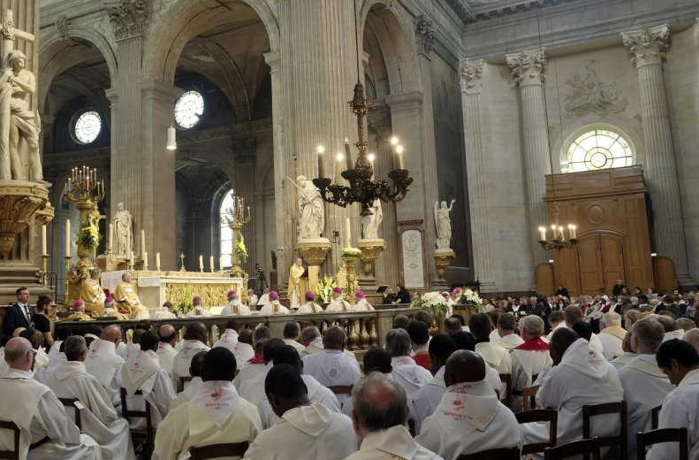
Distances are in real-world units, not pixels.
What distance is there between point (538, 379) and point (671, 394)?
5.93ft

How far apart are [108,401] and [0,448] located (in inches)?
50.7

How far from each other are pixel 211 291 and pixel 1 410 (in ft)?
41.9

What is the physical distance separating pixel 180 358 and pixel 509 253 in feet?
69.6

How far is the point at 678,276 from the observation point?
25.0 m

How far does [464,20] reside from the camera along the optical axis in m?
28.8

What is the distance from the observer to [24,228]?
875 cm

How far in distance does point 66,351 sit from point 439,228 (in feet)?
62.1

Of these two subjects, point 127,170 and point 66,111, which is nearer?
point 127,170

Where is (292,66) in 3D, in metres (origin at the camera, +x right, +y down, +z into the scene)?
(-1.48, -4.25, 19.08)

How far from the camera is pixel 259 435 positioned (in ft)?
11.8

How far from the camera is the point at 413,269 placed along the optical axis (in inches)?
862

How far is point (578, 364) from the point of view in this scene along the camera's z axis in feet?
17.2

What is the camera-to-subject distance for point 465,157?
28581 millimetres

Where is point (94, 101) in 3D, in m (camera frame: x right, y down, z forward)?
(-11.62, -5.86, 32.84)

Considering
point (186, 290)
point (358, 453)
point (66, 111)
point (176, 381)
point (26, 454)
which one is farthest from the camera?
point (66, 111)

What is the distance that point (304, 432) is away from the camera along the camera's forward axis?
3569mm

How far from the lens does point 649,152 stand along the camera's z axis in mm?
25778

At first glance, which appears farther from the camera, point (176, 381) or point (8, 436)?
point (176, 381)

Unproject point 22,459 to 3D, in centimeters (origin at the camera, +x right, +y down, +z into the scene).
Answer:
(-217, 153, 487)

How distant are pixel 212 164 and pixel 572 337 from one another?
99.3 ft

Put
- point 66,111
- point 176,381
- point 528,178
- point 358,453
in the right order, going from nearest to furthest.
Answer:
point 358,453 → point 176,381 → point 528,178 → point 66,111

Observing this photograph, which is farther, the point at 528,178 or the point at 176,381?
the point at 528,178
